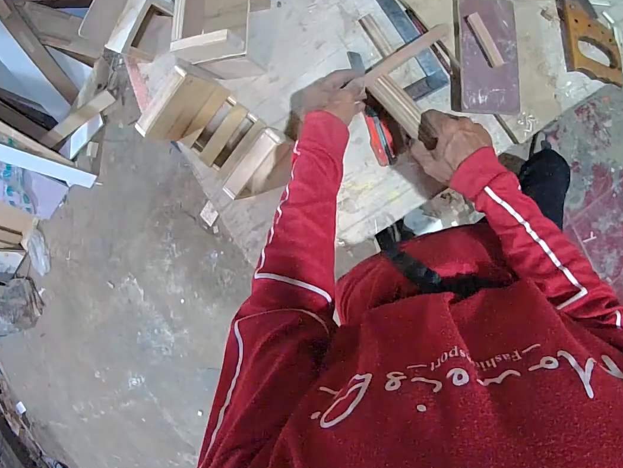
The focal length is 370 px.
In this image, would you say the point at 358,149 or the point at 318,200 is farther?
the point at 358,149

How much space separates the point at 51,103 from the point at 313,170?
195.9cm

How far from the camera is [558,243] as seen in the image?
33.1 centimetres

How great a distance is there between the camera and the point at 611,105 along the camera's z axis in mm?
903

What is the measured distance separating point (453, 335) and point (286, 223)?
0.712ft

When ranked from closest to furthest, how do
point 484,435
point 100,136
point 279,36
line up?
point 484,435 → point 279,36 → point 100,136

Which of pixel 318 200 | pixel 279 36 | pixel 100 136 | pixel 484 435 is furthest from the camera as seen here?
pixel 100 136

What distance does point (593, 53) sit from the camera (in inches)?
17.01

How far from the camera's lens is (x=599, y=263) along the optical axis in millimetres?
1003

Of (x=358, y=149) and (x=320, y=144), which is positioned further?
(x=358, y=149)

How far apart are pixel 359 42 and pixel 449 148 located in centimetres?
26.1

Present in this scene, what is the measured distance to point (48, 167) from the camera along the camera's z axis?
160.5cm

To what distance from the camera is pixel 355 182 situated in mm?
577

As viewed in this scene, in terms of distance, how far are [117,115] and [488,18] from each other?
167.3 centimetres

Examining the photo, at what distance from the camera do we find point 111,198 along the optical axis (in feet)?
5.363

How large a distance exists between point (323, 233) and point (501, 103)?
332 millimetres

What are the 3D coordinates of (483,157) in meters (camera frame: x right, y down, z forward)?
(0.198, -0.090, 0.386)

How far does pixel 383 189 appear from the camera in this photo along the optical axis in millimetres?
569

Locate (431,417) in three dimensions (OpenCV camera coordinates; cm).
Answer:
(6.8, 11.1, 19.0)

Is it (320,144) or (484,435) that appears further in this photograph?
(320,144)

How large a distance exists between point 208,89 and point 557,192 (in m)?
0.696

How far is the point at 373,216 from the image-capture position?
0.578m

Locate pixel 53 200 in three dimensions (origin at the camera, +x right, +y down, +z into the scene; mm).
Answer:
(-1491, -179, 1704)
